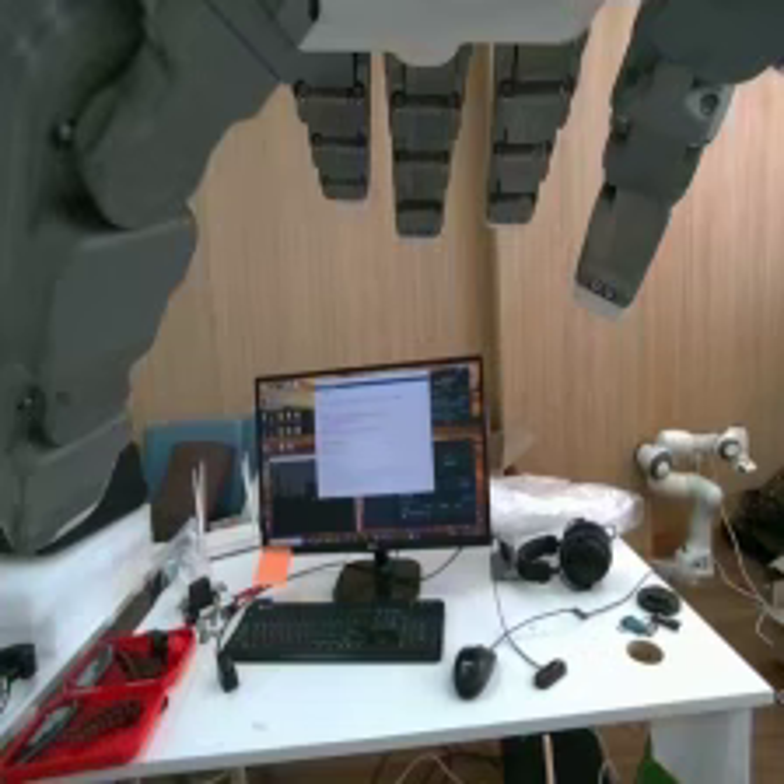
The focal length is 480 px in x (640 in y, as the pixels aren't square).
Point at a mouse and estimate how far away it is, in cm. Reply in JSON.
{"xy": [470, 670], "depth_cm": 80.4}
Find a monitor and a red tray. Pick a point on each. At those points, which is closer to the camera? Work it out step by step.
Monitor: at (376, 456), depth: about 109.6 cm
Red tray: at (152, 708), depth: about 79.7 cm
Compare the depths: 79.7 < 109.6
Closer: red tray
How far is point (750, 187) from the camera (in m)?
2.591
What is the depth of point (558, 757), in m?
1.038
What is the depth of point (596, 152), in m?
2.525
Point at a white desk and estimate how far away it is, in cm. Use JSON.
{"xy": [565, 701], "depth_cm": 76.5}
